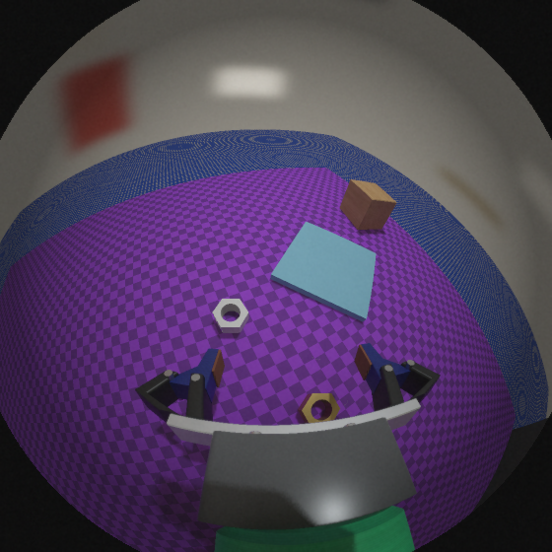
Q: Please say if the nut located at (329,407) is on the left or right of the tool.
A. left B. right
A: B. right
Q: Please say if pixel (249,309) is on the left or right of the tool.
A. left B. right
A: A. left
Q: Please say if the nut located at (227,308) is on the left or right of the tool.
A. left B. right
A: A. left
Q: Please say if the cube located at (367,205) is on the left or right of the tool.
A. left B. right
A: B. right
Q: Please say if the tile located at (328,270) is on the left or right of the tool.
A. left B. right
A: B. right
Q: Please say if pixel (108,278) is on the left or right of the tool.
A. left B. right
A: A. left
